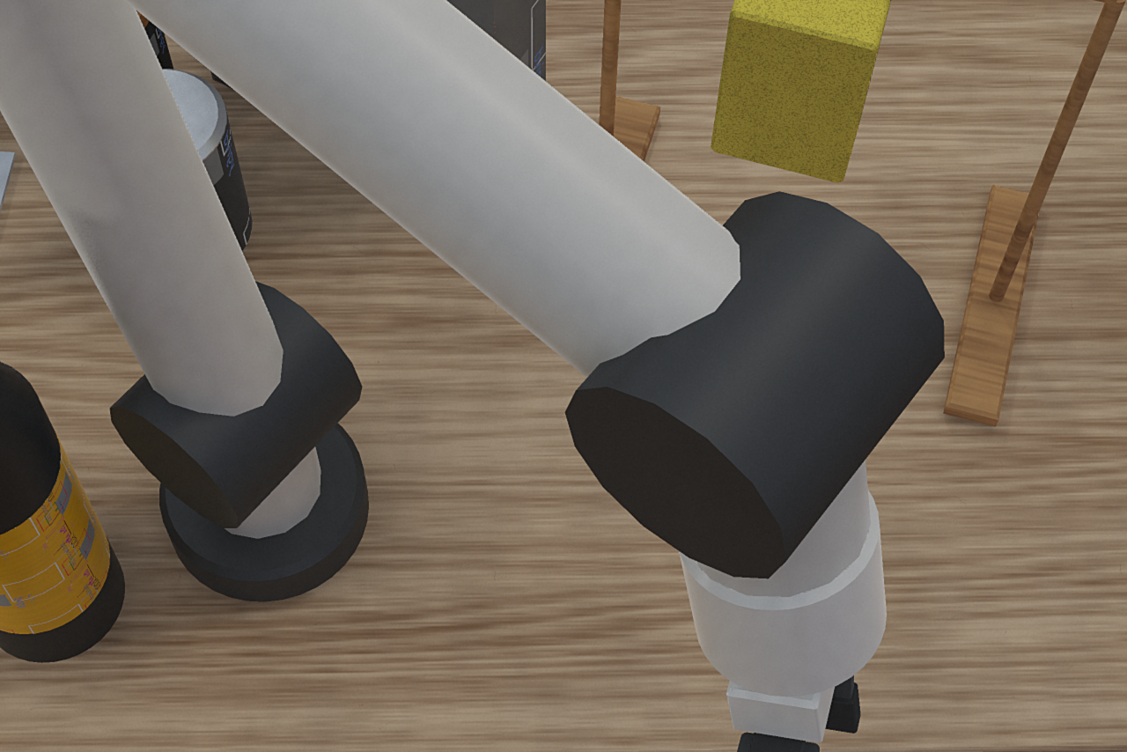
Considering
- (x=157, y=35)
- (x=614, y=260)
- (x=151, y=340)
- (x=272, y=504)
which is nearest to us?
(x=614, y=260)

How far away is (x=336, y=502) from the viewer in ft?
3.13

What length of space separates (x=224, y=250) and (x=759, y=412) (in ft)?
1.10

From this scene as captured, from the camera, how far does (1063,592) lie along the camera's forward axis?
3.190ft

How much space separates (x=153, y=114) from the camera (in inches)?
27.98

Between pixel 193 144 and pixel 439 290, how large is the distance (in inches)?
12.82

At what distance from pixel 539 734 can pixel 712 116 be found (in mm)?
414

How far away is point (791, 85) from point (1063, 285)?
274mm

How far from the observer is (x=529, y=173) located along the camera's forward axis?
54.0 cm

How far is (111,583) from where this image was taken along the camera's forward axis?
938 millimetres

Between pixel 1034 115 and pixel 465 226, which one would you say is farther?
pixel 1034 115

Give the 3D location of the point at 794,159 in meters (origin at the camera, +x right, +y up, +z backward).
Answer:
(0.119, 0.111, -0.934)

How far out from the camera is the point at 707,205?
1097 millimetres

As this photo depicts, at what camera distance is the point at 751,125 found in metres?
0.92

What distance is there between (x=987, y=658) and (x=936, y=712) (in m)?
0.04

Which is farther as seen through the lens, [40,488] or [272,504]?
[272,504]

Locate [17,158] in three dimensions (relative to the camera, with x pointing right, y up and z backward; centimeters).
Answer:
(-33.4, 13.3, -110.9)

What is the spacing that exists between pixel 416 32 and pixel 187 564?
48.3 cm

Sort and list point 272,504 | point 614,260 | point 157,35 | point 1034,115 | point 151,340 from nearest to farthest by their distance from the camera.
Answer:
point 614,260
point 151,340
point 272,504
point 157,35
point 1034,115

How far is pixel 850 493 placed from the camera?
58.0 centimetres

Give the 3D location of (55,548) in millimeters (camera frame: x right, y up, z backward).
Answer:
(-240, -81, -858)

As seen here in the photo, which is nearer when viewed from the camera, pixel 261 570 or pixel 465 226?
pixel 465 226

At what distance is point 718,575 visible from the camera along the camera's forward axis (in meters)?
0.60
